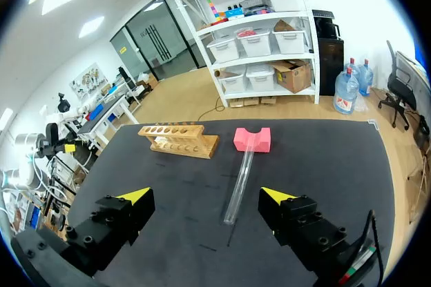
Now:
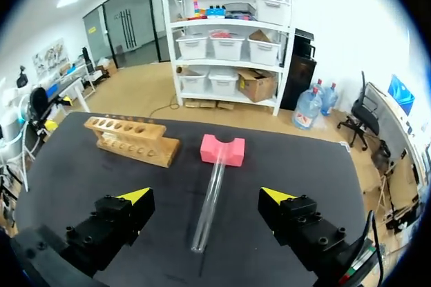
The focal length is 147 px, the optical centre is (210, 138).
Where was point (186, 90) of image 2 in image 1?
[228, 91]
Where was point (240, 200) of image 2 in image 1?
[267, 180]
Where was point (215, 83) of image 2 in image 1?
[254, 80]
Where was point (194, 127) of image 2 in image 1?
[233, 123]
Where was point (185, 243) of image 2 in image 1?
[219, 217]
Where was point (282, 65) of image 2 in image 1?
[312, 51]
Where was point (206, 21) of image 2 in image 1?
[229, 23]
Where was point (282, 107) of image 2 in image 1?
[321, 93]
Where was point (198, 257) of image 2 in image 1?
[229, 230]
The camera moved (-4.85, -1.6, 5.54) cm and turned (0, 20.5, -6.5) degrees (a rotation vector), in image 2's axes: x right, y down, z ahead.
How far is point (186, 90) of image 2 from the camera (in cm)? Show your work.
In image 1: (228, 91)
Lens distortion: small
Corrected for the turn = (228, 91) rotated by (0, -20.5, 6.5) degrees = (180, 90)
Parallax in x = 180 − 186 = -6 px, too small to triangulate
Depth ≈ 160.1 cm
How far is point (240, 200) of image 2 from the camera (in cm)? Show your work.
In image 1: (267, 180)
Lens distortion: too large to triangulate
Depth ≈ 23.6 cm
